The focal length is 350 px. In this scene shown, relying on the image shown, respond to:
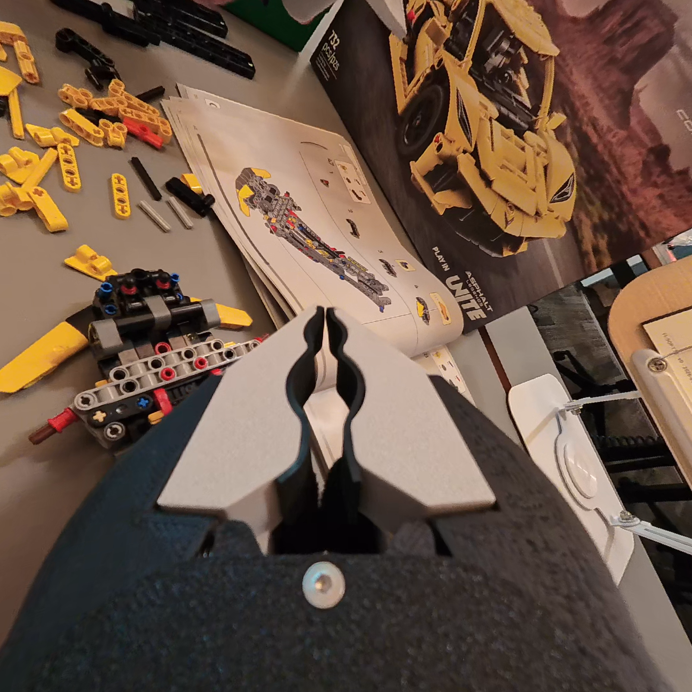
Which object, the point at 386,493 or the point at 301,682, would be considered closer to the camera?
the point at 301,682

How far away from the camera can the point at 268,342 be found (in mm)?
108

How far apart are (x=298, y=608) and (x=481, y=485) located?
4.0 centimetres

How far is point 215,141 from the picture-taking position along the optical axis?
274 millimetres

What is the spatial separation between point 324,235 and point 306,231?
18 millimetres

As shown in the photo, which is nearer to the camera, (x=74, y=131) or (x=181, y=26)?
(x=74, y=131)

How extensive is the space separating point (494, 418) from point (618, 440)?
4.908ft

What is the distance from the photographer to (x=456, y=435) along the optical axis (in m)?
0.08

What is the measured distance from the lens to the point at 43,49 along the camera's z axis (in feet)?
0.70

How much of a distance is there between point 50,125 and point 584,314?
3.81 meters

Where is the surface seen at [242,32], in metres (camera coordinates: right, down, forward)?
(-0.112, -0.331, 0.362)

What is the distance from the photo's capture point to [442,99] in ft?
1.13

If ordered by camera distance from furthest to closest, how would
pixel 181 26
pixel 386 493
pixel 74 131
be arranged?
pixel 181 26, pixel 74 131, pixel 386 493

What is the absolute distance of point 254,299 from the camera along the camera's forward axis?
0.24 m

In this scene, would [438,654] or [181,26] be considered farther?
[181,26]

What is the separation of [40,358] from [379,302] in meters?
0.21

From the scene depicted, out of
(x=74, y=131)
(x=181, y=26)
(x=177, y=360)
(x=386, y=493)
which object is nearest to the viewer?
(x=386, y=493)

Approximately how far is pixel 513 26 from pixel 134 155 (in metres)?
0.32

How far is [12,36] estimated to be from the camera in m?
0.20

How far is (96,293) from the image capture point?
15.6 cm

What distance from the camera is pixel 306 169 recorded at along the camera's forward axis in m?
0.34

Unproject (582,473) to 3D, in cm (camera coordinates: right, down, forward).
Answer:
(27.3, 14.9, 41.9)

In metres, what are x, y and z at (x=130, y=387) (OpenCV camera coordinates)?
(-0.095, 0.019, 0.147)
